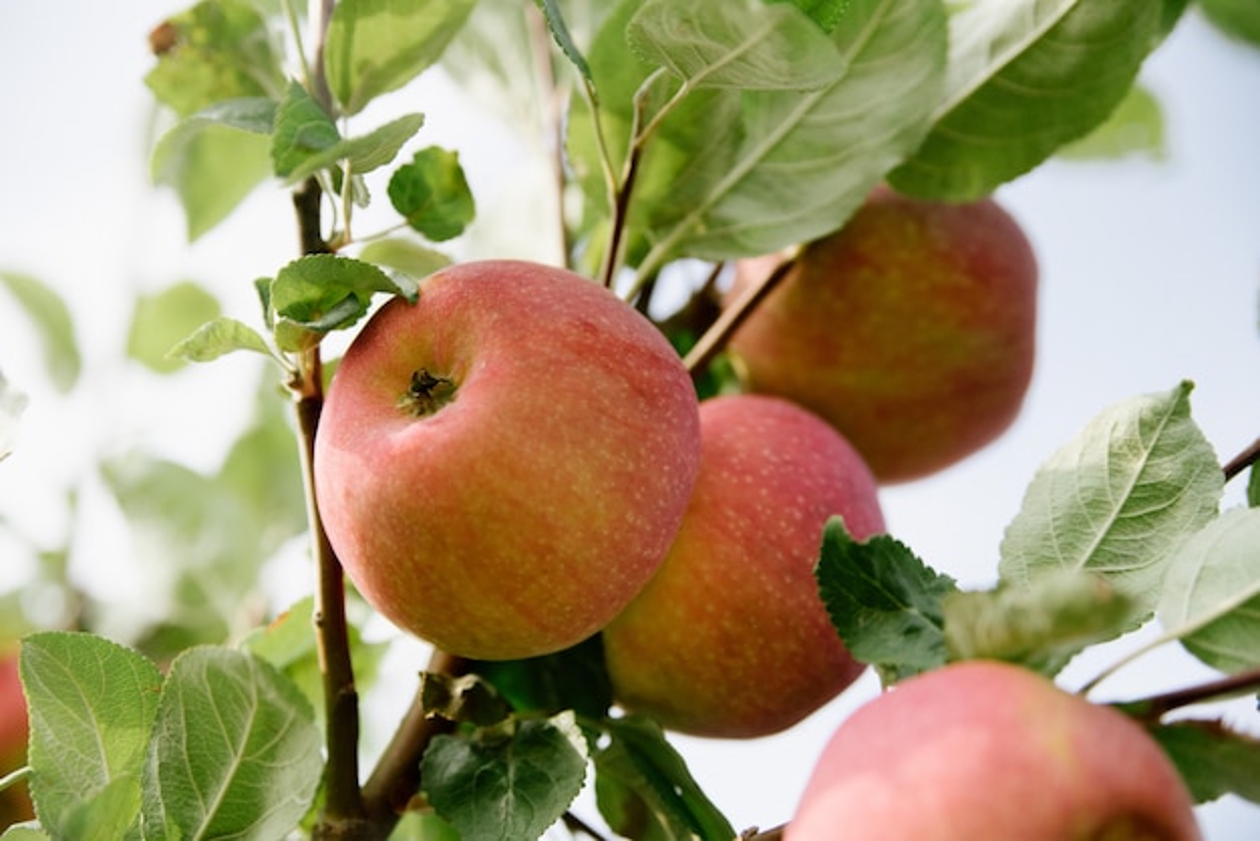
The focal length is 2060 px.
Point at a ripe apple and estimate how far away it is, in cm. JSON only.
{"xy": [504, 459], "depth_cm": 39.5}
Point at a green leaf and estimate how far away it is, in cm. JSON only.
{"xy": [1118, 499], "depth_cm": 39.6}
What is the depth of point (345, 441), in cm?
40.7
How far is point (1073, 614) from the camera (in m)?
0.34
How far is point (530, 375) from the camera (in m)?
0.41
